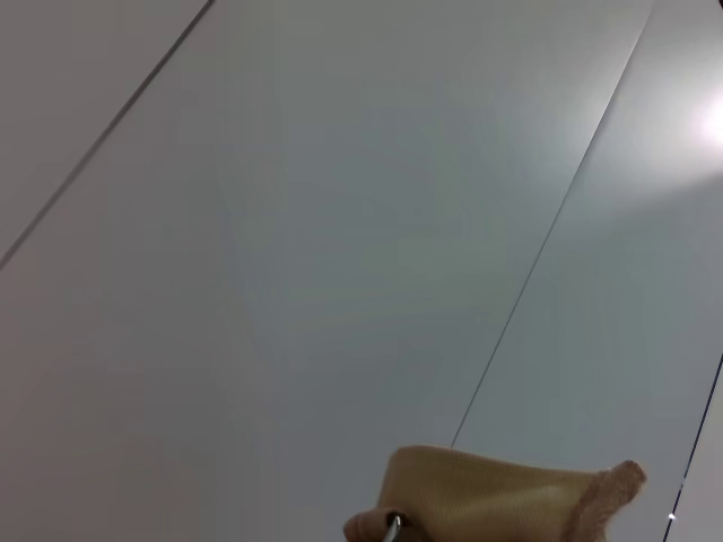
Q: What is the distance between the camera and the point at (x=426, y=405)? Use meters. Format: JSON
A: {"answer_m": 0.604}
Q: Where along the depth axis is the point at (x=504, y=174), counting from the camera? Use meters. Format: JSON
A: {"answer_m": 0.672}
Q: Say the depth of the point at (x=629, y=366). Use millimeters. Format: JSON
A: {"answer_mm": 787}
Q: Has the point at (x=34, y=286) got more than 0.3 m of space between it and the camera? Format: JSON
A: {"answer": true}
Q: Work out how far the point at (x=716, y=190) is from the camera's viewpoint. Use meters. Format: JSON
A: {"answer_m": 0.907}
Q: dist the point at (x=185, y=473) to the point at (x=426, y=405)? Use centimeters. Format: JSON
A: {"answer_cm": 22.1}
